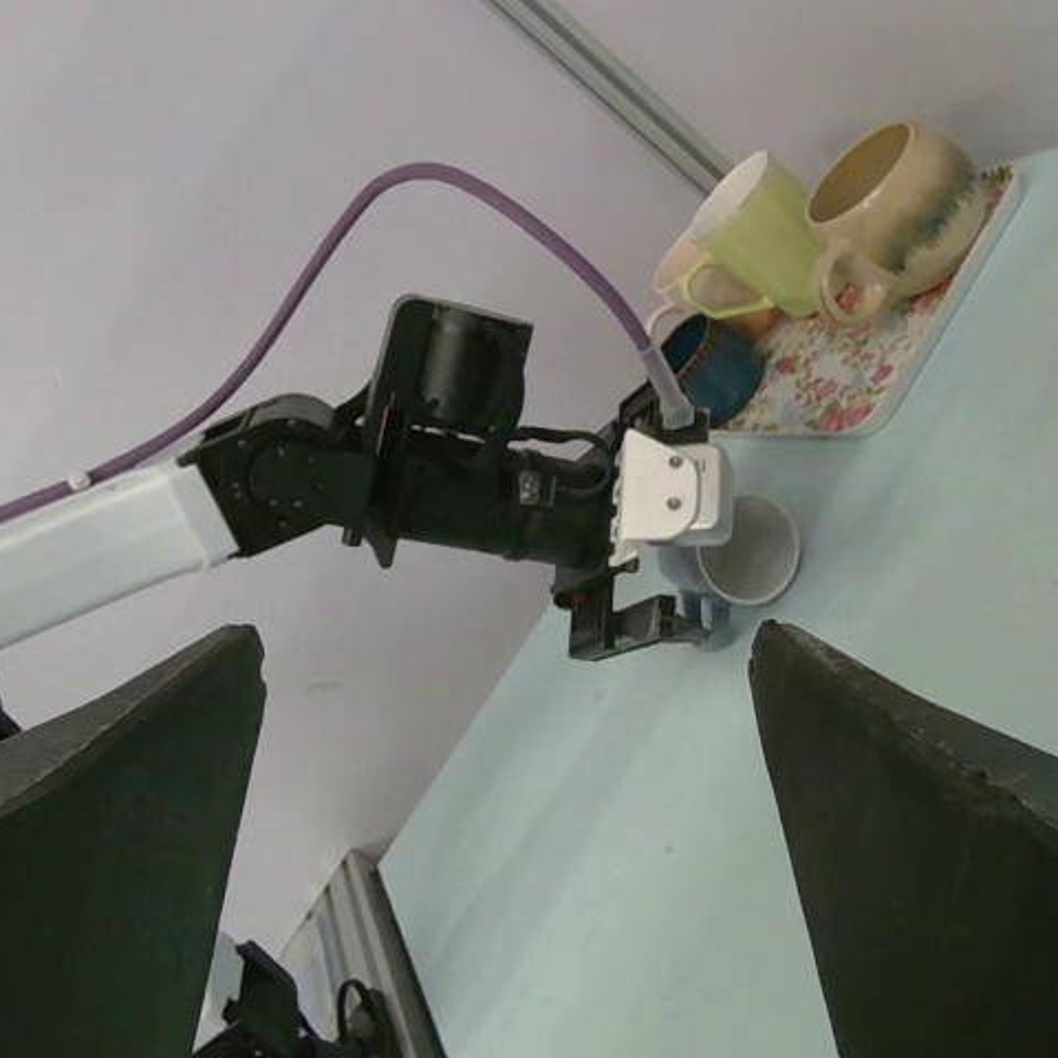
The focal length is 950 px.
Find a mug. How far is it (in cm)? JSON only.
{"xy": [895, 203], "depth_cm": 57.4}
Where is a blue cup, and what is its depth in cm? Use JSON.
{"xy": [713, 358], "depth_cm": 73.3}
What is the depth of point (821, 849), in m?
0.118
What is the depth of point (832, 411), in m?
0.646
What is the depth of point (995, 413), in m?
0.515
